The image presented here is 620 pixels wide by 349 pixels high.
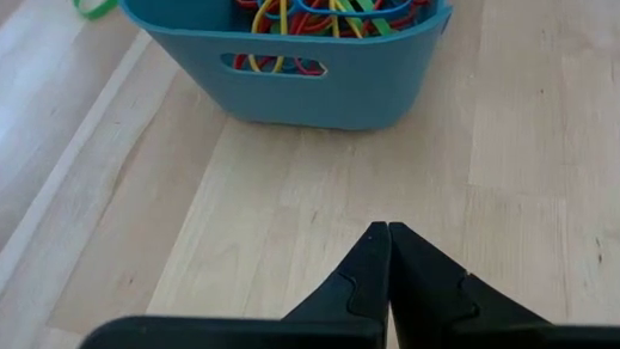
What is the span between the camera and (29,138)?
25.5 cm

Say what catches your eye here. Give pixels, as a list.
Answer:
- bin (301, 68)

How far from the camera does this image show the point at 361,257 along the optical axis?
8.1 cm

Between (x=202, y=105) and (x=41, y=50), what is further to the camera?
(x=41, y=50)

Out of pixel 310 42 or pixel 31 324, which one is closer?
pixel 310 42

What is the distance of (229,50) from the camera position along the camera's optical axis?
16.1 centimetres

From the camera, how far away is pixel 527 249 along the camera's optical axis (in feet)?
0.563

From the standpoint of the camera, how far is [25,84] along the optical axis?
0.914ft

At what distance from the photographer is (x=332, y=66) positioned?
158mm

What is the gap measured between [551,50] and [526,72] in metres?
0.024

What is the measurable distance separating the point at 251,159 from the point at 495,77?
14.9 cm

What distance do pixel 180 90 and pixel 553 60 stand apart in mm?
230

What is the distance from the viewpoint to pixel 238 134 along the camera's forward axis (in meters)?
0.229

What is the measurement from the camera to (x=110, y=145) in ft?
0.791

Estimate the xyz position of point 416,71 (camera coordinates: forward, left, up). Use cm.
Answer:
(16.8, -4.7, 4.6)

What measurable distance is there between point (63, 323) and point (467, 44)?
267 mm

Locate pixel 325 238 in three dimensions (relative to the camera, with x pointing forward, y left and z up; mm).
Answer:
(191, -8, -31)
